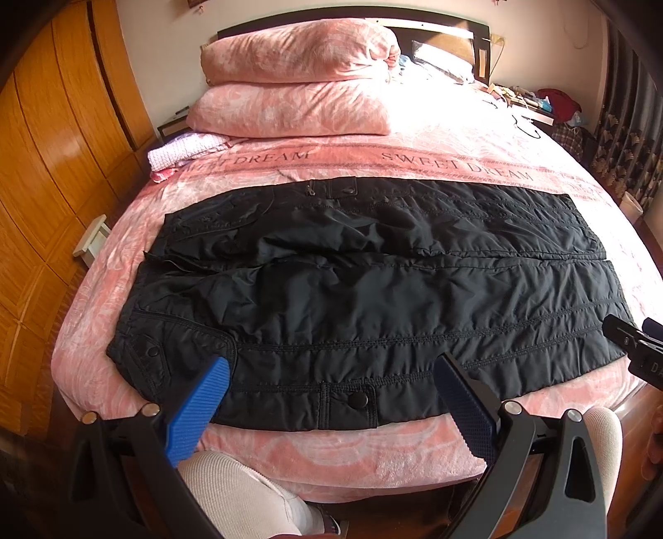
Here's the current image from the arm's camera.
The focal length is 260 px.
Prompt: Could you figure out which of the pink bed at pixel (352,452) and the folded pale cloth at pixel (182,151) is farther away?
Response: folded pale cloth

Prompt: Is it the case that pixel (299,475) is closer to the camera than pixel (292,79)? Answer yes or no.
Response: yes

Prompt: what depth is pixel (361,205) at
(Unit: centimeters) Number only.
Response: 39.1

Prompt: Find the distance between the folded pale cloth at pixel (182,151) and the pink bed at pixel (352,452). (Unit: centimeters) Number only.
Response: 85.0

Prompt: nearer the camera? pixel (154,208) or pixel (151,251)
Response: pixel (151,251)

Prompt: Please compute the straight-line distance between pixel (228,481) and pixel (186,373). (Unit: centimeters) Number only.
Response: 13.6

Prompt: Ranking pixel (186,373) and pixel (228,481) by distance from the camera, which comes out farther?
Response: pixel (186,373)

Prompt: Straight-line distance, pixel (361,205) to pixel (292,79)? (Unit: centimeters) Number only.
Response: 48.0

